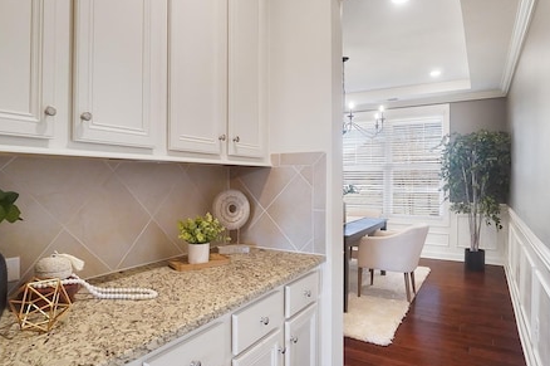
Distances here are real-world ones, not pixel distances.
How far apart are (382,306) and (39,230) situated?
10.0ft

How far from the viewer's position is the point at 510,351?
8.34 ft

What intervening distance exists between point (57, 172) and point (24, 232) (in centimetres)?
24

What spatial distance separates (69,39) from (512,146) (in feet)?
15.5

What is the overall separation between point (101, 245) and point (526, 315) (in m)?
3.03

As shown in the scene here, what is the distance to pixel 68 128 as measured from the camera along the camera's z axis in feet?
3.33

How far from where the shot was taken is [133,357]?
0.82 m

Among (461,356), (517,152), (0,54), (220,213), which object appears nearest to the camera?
(0,54)

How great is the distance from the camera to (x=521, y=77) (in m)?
3.26

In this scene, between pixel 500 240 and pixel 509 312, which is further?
pixel 500 240

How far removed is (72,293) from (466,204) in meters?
5.09

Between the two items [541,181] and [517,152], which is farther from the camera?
[517,152]

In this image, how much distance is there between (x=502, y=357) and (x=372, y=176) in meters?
3.82

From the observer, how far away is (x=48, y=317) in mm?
937

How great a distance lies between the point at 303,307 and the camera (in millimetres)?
1586

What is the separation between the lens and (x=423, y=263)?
17.0ft

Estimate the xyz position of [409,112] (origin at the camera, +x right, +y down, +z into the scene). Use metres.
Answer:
(2.25, -1.18, 5.67)

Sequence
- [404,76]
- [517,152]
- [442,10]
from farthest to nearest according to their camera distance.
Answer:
[404,76] → [517,152] → [442,10]

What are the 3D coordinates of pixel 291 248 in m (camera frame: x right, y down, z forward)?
(0.09, 0.35, 1.84)

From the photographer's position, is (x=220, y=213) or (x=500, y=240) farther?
(x=500, y=240)

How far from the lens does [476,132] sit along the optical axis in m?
4.86

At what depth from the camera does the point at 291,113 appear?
1.84 m

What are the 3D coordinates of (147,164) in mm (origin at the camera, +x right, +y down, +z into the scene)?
(-618, -91, 1621)
